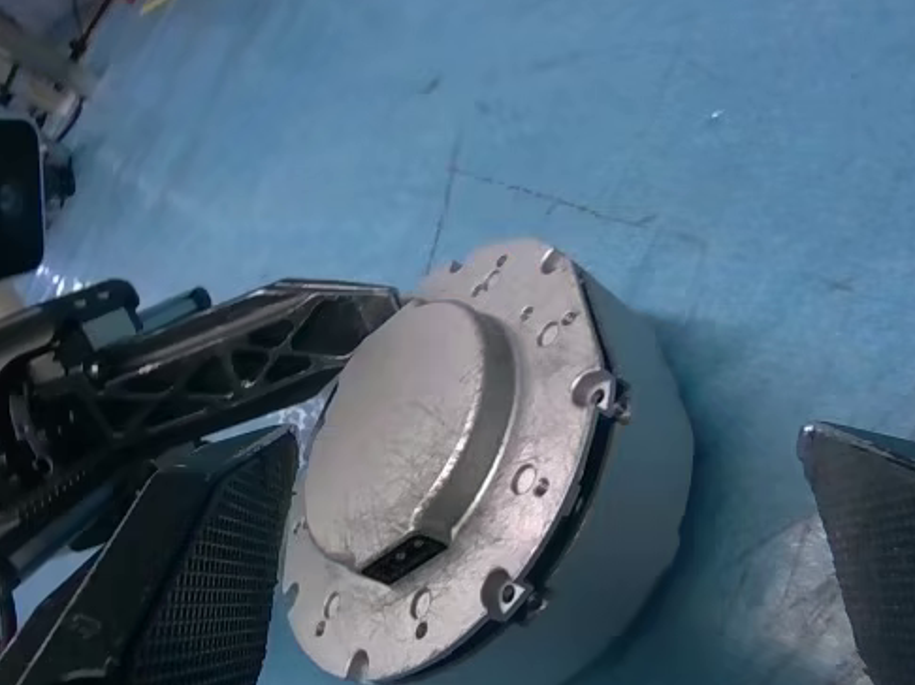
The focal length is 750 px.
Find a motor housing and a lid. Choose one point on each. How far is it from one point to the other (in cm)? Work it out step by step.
Motor housing: at (635, 480), depth ≈ 13.1 cm
Lid: at (420, 431), depth ≈ 13.7 cm
Gap across the image ≈ 3.9 cm
Depth gap = 13.7 - 13.1 = 0.6 cm
Total distance = √(gap across the image² + depth gap²) = √(3.9² + 0.6²) = 3.9 cm
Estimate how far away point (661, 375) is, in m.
0.15
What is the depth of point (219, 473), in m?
0.08
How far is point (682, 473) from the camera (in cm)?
14.3
